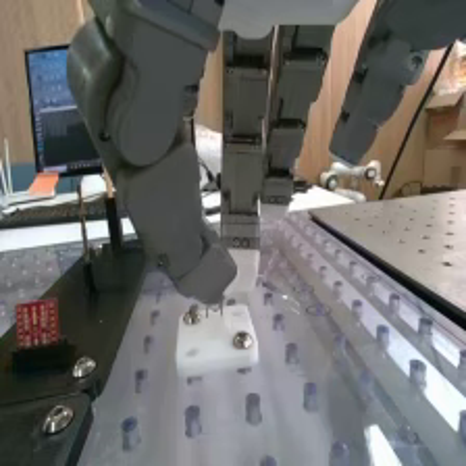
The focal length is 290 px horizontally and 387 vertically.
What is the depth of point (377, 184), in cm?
249.7
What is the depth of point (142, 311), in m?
0.187
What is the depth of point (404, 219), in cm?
31.2
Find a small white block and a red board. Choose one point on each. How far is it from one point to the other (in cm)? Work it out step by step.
Small white block: at (213, 356), depth ~ 13.2 cm
Red board: at (38, 325), depth ~ 14.0 cm
Offset in the image plane ~ 8.8 cm
Depth offset = 14.0 - 13.2 = 0.8 cm
Distance = sqrt(offset in the image plane**2 + depth offset**2) = sqrt(8.8**2 + 0.8**2) = 8.8 cm
